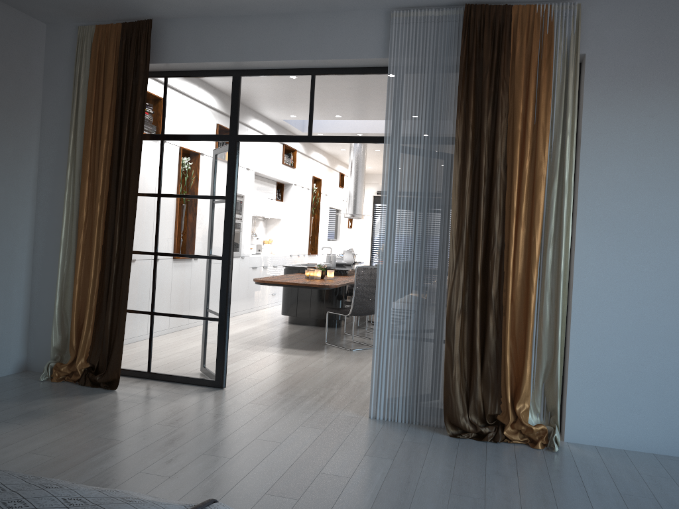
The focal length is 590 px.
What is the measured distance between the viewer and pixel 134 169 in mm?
4803

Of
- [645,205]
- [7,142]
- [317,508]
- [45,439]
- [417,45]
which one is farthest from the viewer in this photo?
[7,142]

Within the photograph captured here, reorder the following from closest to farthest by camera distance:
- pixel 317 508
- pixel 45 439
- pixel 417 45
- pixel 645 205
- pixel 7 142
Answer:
pixel 317 508, pixel 45 439, pixel 645 205, pixel 417 45, pixel 7 142

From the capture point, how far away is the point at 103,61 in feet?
16.4

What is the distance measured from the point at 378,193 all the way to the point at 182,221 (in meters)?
12.6

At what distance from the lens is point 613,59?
4.04 metres

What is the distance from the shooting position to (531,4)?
4132mm

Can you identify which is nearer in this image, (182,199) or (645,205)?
(645,205)

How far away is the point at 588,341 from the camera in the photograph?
13.3 ft

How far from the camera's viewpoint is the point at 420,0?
168 inches

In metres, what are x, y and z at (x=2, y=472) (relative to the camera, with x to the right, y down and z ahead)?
(-1.18, 0.82, 2.07)

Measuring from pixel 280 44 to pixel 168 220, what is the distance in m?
1.79

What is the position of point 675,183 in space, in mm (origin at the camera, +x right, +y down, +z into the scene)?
(2246, -374, 3931)

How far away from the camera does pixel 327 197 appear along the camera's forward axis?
14.3 meters

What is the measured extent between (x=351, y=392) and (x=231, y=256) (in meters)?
1.57

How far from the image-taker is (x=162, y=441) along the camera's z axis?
143 inches

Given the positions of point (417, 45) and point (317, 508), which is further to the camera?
point (417, 45)

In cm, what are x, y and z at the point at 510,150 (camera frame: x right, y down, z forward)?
(121, -62, 414)

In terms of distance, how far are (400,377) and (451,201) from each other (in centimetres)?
134

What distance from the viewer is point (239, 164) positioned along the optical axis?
928 cm

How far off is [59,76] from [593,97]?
14.4ft

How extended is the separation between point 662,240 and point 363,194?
7871mm

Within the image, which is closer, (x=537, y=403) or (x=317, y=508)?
(x=317, y=508)
